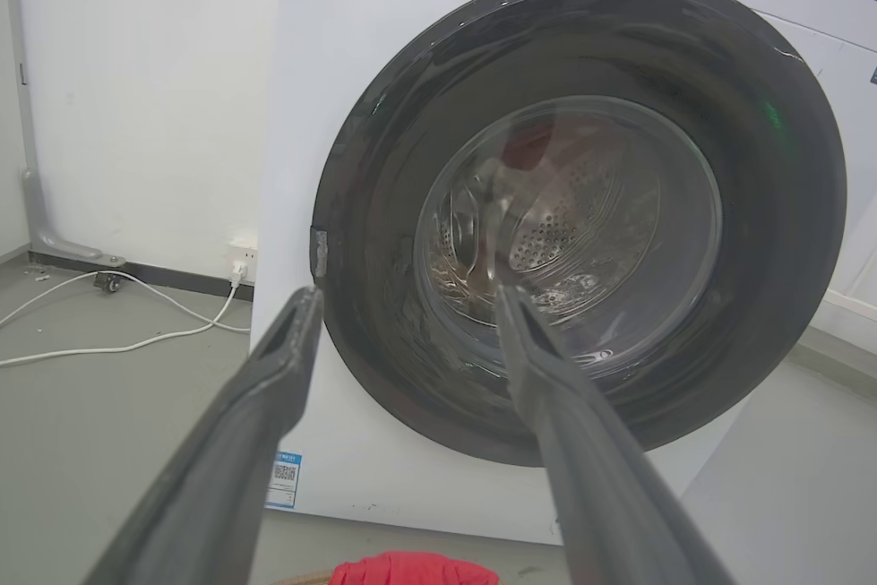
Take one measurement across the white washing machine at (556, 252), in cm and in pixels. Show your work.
Physical size ≈ 54.2 cm
Edges: (260, 252), (837, 252)
Size in the image = 837 - 260 = 577 px
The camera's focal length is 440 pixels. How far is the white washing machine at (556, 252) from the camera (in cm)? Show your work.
Depth = focal length * physical size / size in the image = 440 * 54.2 / 577 = 41.3 cm
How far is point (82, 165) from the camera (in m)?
1.011
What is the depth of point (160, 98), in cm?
94.4
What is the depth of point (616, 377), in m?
0.481
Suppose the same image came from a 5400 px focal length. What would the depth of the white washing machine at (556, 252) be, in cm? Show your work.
Depth = focal length * physical size / size in the image = 5400 * 54.2 / 577 = 507.2 cm
